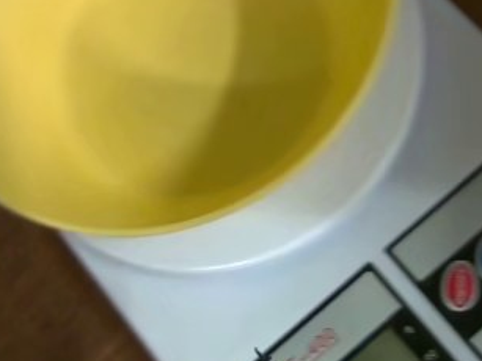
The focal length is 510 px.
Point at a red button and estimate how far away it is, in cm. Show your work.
Pixel: (460, 283)
Endpoints: (460, 261), (460, 311)
Size in pixels = 311 - 261 = 50 px
Real size ≈ 1.6 cm
Distance = focal length × real size / size in pixels = 510 × 1.6 / 50 = 16.3 cm
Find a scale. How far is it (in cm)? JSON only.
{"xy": [426, 270], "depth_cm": 16.0}
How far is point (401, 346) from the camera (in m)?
0.16
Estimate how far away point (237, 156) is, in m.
0.15
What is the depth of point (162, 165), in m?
0.15
